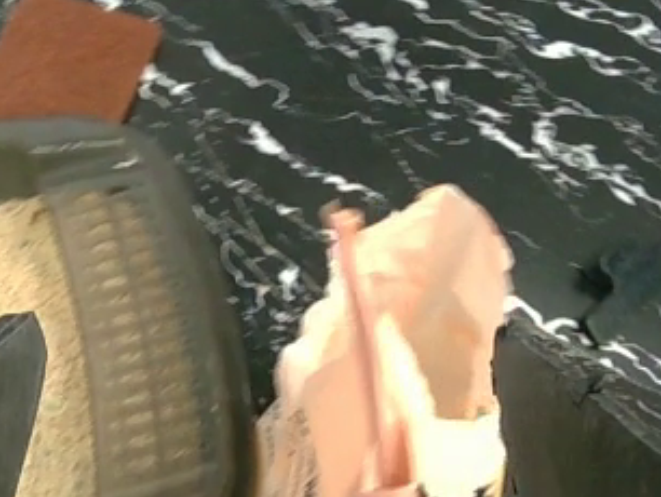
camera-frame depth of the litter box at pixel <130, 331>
Around 39.8 cm.

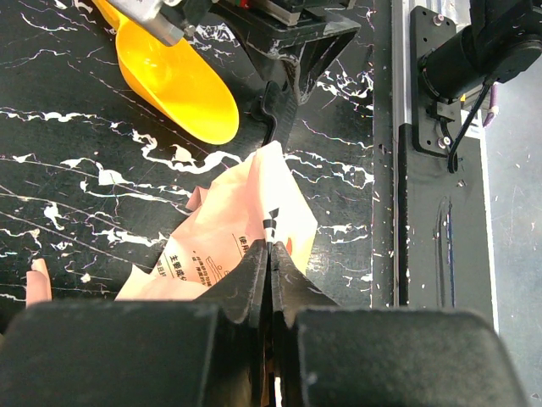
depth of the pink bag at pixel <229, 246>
Around 17.0 cm.

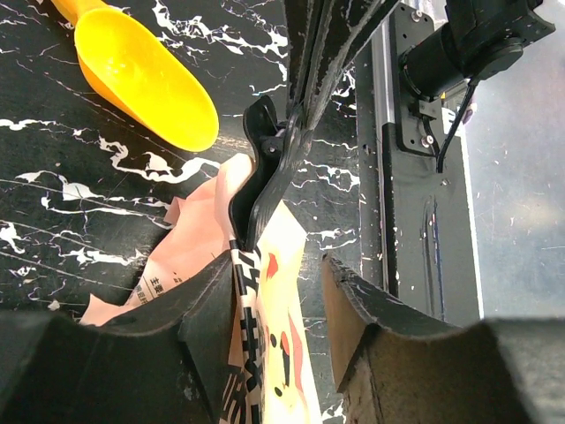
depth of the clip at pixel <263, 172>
Around 14.5 cm.

